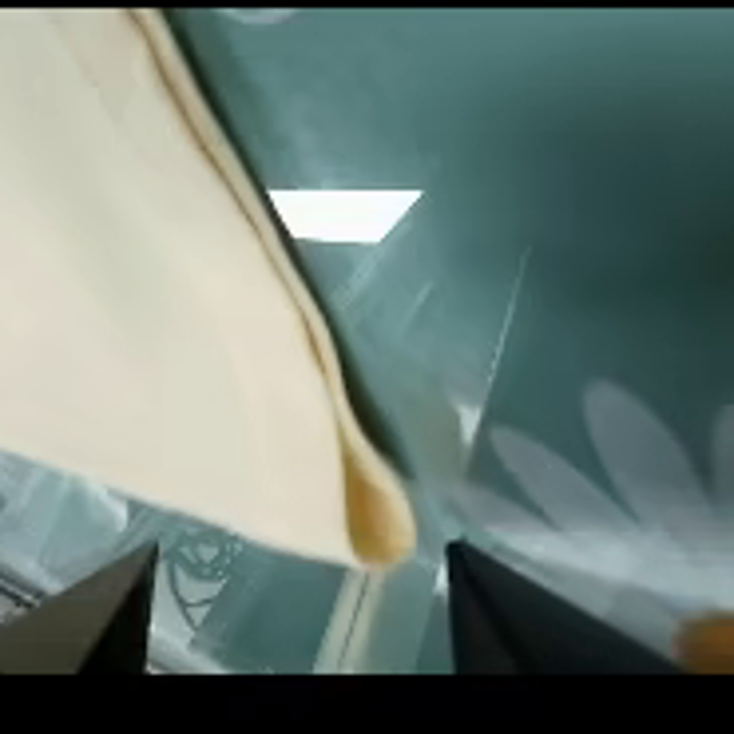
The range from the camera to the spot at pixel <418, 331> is 15.7 cm.
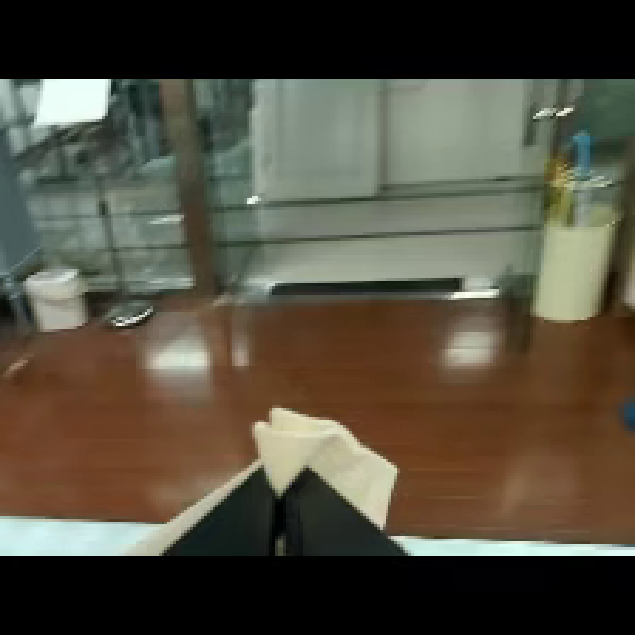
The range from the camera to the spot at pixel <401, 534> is 83.7 cm.
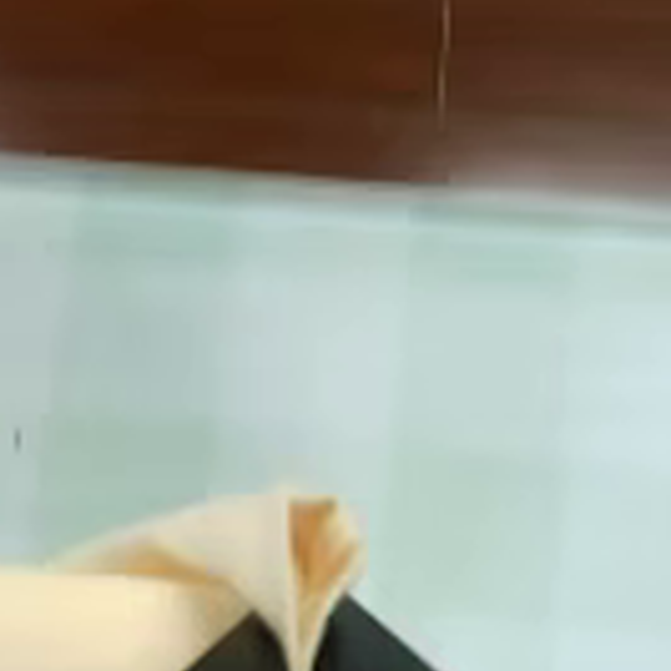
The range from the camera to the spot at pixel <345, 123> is 29.1 cm.
